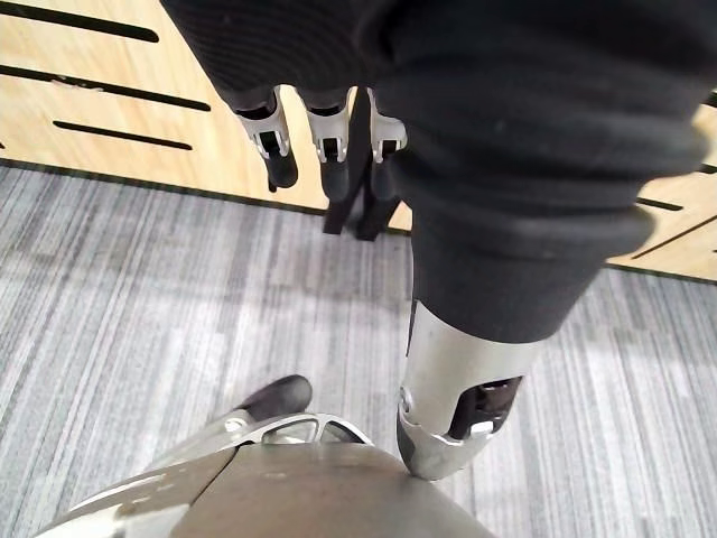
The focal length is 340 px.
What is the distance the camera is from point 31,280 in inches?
23.10

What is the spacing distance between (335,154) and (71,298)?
0.658 m

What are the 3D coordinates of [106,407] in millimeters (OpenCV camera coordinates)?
(-420, 206, 545)

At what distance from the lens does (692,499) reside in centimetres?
72.2

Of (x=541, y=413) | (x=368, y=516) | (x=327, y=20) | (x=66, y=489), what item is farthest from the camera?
(x=541, y=413)

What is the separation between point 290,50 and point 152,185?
0.759 m

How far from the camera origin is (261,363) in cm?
61.0

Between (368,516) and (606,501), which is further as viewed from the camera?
(606,501)

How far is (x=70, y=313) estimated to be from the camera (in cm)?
58.2

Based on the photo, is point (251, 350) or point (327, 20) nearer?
point (327, 20)

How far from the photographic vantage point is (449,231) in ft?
0.201

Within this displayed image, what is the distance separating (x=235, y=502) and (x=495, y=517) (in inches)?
26.62

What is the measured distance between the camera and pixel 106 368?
0.564m

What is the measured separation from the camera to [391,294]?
2.347 ft

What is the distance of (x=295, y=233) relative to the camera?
0.715 metres

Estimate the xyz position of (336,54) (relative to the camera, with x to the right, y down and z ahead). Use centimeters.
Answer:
(-0.6, -4.4, 6.7)

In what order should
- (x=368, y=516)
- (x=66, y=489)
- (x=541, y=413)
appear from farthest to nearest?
1. (x=541, y=413)
2. (x=66, y=489)
3. (x=368, y=516)

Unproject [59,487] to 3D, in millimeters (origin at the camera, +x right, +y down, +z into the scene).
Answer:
(-458, 309, 496)

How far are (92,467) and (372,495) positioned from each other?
63.4 centimetres

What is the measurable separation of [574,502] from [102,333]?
0.915 metres

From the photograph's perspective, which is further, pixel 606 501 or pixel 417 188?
pixel 606 501

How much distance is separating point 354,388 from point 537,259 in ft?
1.994

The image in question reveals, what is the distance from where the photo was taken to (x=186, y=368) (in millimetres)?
585
